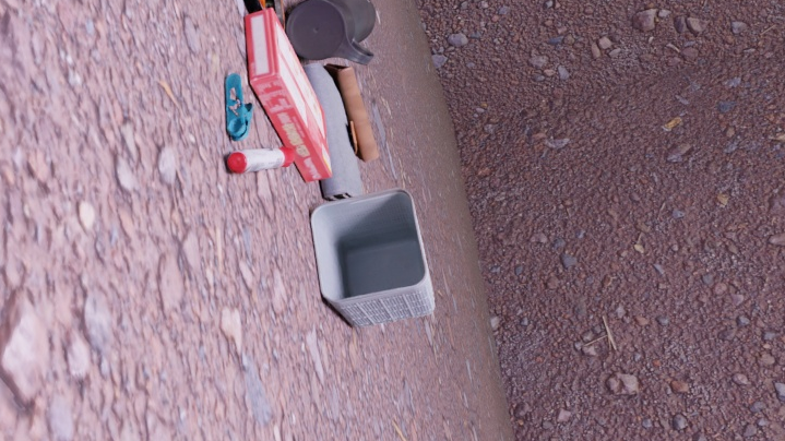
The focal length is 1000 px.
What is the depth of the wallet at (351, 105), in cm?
108.3
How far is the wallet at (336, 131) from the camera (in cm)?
99.2
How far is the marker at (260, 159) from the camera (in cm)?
71.9
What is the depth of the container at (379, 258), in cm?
88.3
